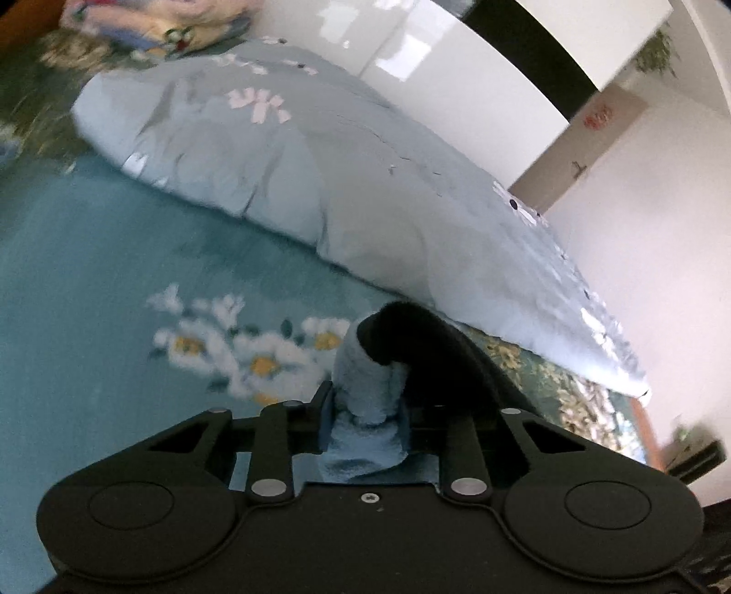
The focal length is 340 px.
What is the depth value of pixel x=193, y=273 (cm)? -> approx. 28 centimetres
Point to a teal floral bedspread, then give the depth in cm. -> x=92, y=283, 21 centimetres
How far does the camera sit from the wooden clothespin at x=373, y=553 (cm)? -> not found
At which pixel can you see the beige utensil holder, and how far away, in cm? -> no beige utensil holder in view
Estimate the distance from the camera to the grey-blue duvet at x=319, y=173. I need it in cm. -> approx. 36 centimetres
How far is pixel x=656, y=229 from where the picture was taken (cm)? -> approx. 174 centimetres
